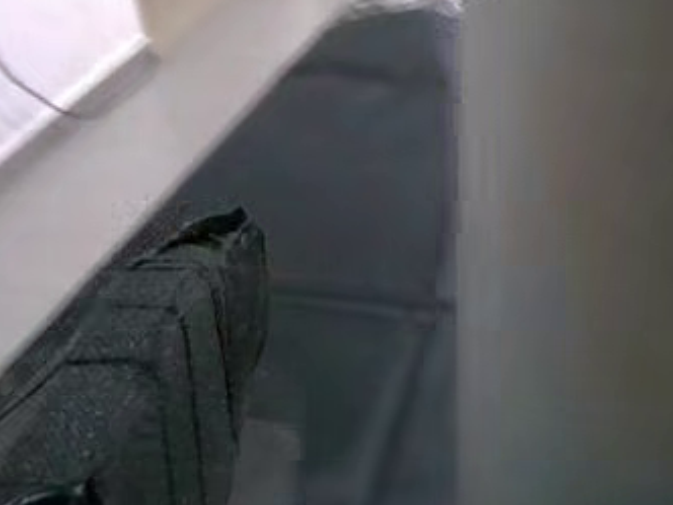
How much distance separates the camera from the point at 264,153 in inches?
17.86

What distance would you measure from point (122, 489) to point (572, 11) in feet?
0.164

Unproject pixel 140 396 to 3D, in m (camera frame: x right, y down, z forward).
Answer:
(-0.016, 0.012, 0.072)

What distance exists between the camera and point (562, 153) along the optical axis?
0.144 ft

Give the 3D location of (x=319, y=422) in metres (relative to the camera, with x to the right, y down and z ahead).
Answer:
(-0.005, 0.058, 0.296)

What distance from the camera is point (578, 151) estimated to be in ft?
0.140

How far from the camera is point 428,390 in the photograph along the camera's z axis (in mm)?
301

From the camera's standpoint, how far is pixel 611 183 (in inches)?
1.64

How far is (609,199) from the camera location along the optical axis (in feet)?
0.139

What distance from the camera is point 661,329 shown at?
0.043 m

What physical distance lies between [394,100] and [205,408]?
0.423 meters

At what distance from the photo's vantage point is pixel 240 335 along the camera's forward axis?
0.309 ft

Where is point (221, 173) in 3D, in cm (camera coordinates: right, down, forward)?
(-5.9, -4.2, 44.3)

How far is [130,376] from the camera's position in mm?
73
